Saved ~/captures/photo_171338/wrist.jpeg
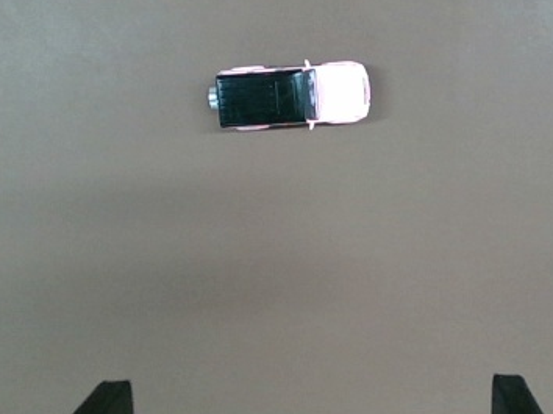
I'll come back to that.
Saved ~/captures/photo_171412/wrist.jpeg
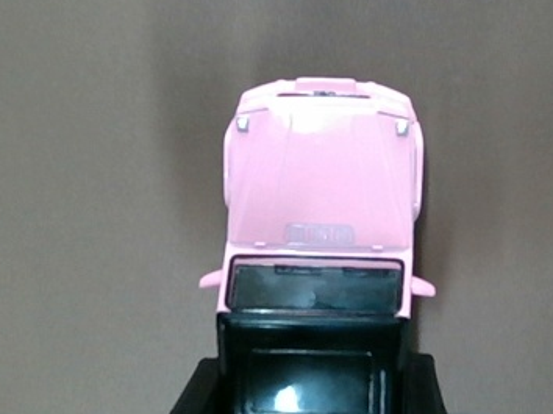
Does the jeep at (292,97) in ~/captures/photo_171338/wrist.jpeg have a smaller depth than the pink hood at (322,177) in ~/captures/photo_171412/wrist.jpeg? No
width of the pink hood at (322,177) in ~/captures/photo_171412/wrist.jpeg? 4.6 centimeters
